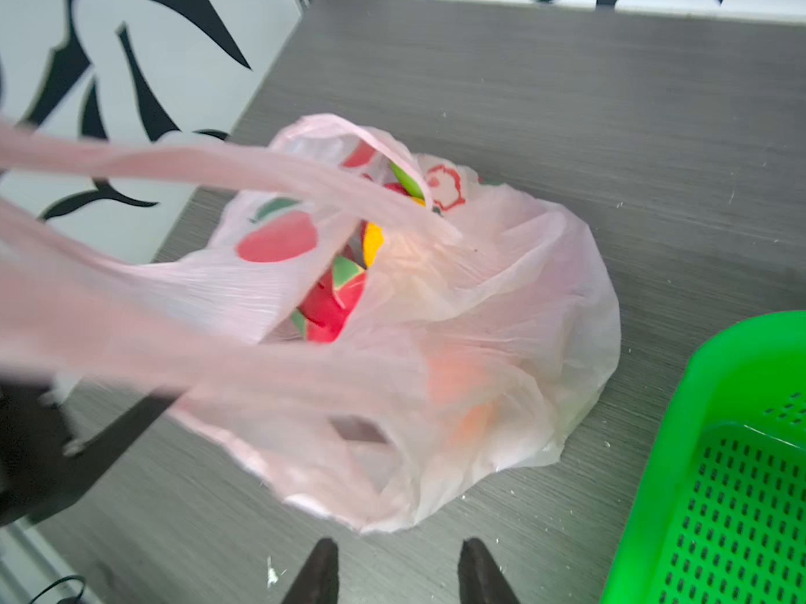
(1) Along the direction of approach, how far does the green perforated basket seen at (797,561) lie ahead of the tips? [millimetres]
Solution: 92 mm
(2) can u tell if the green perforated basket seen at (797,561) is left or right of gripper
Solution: right
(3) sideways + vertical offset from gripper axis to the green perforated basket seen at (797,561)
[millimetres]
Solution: right by 234 mm and down by 132 mm
